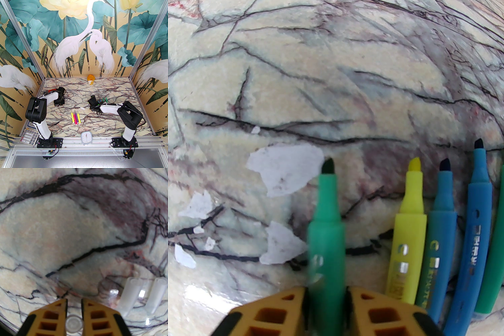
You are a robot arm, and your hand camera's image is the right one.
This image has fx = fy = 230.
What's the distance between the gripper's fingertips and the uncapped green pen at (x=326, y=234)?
Distance is 0.024 meters.

